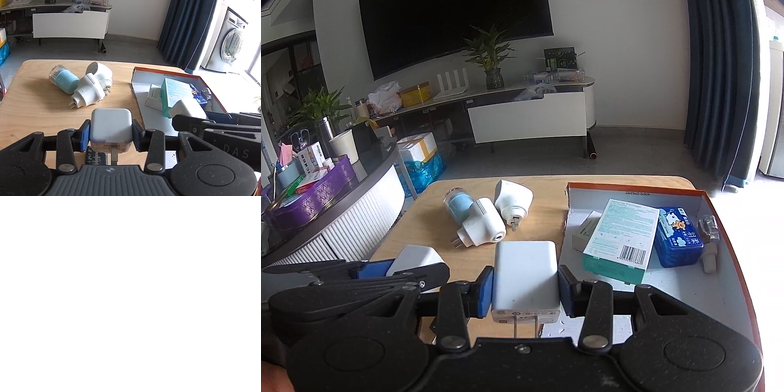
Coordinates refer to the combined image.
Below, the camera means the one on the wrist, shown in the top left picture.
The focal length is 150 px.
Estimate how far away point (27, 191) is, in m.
0.04
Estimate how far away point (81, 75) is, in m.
0.39
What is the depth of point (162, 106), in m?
0.30
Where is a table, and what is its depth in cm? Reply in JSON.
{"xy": [36, 96], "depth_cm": 30.4}
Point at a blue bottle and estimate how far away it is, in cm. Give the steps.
Location: (66, 80)
Endpoints: (57, 87), (69, 71)
Size in the image = sqrt((69 - 57)^2 + (87 - 71)^2) = 20 px
True size: about 4.4 cm
Distance = focal length * true size / size in the image = 150 * 4.4 / 20 = 33.0 cm
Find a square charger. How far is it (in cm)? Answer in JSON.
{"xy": [111, 126], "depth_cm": 13.0}
